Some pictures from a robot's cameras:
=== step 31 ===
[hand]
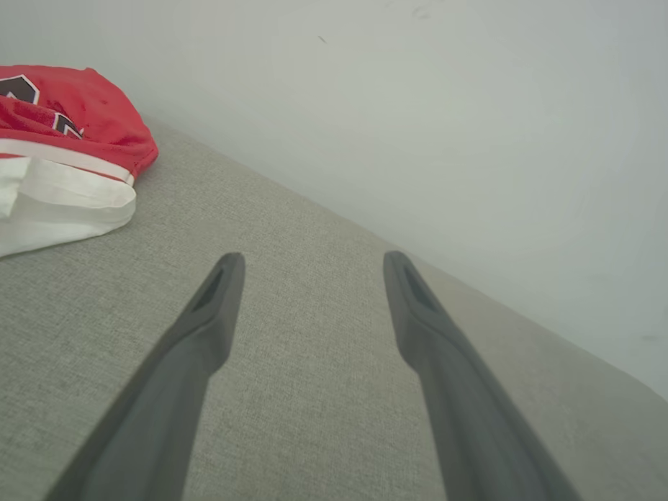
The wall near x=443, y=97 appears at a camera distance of 52.6 cm.
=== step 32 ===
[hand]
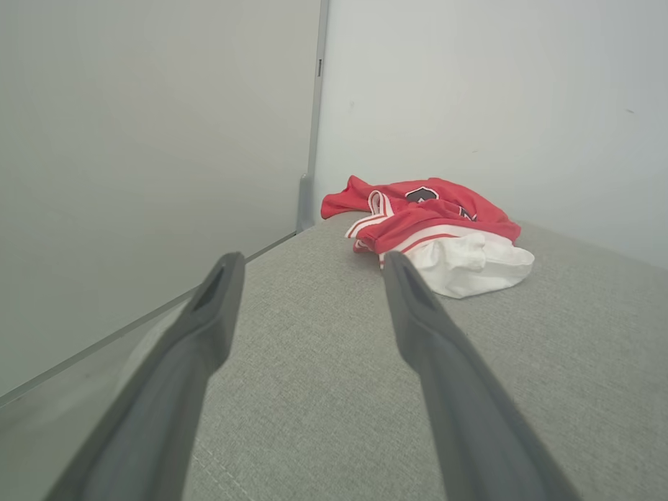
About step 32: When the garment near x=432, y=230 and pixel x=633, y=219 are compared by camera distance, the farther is pixel x=633, y=219.
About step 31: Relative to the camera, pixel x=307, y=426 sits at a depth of 22.5 cm.
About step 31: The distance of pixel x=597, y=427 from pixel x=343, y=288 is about 32.9 cm.
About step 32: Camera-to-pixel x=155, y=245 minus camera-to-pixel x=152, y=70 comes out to 13.3 cm.
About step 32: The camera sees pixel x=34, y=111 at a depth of 40.4 cm.
